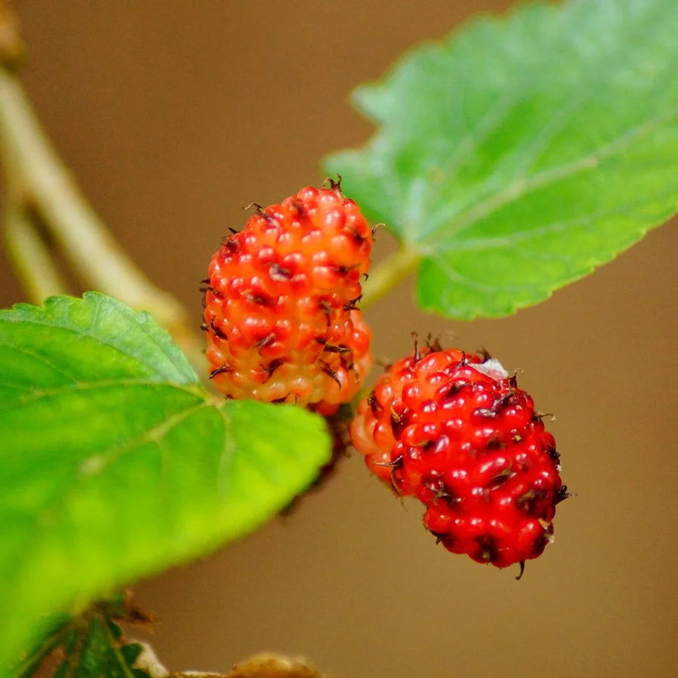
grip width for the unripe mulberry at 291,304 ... 1.2 centimeters
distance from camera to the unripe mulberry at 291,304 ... 8.7 centimeters
